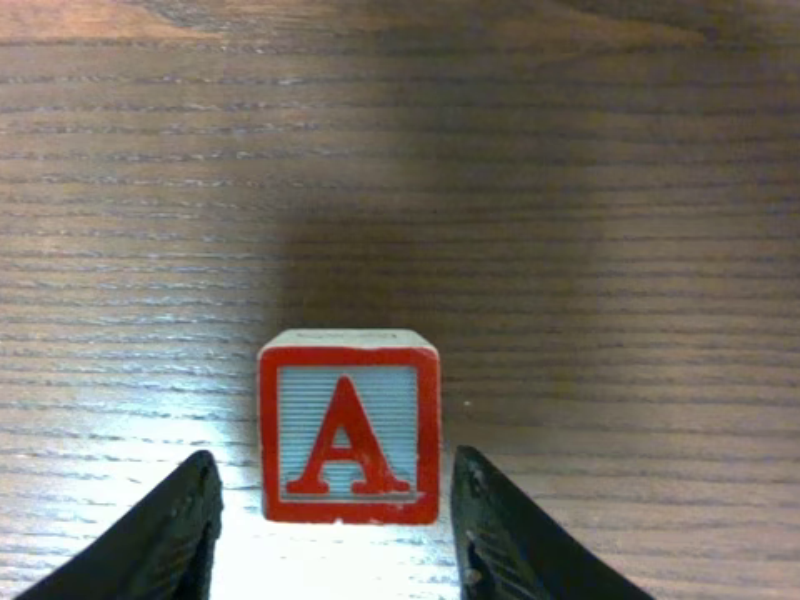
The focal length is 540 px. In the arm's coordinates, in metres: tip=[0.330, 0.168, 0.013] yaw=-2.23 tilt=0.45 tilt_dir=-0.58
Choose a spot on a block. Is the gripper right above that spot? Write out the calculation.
Block: pixel (350, 380)
Spot straight below the gripper: (323, 496)
Offset right in the image ≈ 0.004 m
Offset up in the image ≈ 0.021 m
Image right, in the arm's axes = (cos(yaw), sin(yaw)) = (cos(-2.23), sin(-2.23)) = (-0.612, -0.790)
Image up, in the arm's axes = (-sin(yaw), cos(yaw)) = (0.790, -0.612)
Move = offset right * image right + offset up * image up = 0.004 * (-0.612, -0.790) + 0.021 * (0.790, -0.612) = (0.014, -0.016) m
Target = tip + move = (0.330, 0.168) + (0.014, -0.016) = (0.344, 0.152) m
Distance to move = sqrt(0.014^2 + (-0.016)^2) = 0.021 m
Lined up (within 0.02 m)? 0.021 >= 0.02, so no
